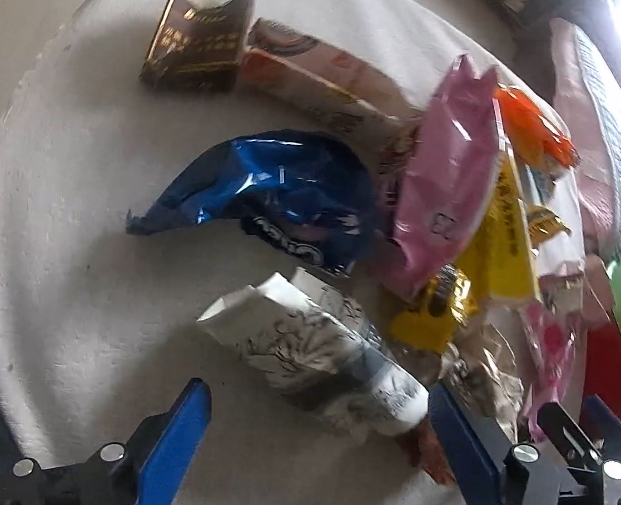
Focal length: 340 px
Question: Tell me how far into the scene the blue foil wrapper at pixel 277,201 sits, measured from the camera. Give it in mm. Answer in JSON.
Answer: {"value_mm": 136}

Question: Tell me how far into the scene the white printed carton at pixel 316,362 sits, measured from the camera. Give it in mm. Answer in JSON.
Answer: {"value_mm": 109}

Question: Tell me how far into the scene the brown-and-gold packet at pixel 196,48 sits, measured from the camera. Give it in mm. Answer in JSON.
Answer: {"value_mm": 148}

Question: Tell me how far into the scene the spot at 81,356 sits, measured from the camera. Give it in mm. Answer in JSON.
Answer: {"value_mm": 113}

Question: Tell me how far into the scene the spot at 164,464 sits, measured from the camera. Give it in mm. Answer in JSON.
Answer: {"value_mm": 70}

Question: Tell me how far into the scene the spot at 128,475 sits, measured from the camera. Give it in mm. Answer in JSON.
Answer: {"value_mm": 61}

